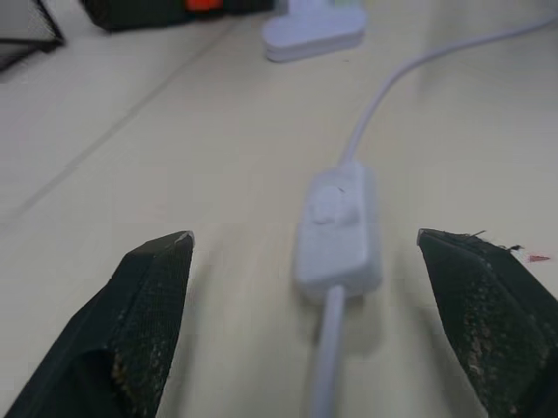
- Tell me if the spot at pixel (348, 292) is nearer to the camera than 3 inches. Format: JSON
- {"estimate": false}
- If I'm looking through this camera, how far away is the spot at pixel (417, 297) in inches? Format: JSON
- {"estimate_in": 4.4}
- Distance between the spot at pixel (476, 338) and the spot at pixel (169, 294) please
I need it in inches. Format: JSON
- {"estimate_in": 2.7}
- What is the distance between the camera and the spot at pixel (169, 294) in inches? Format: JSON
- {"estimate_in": 3.2}
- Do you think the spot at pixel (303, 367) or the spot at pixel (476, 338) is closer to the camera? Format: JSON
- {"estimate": "spot at pixel (476, 338)"}
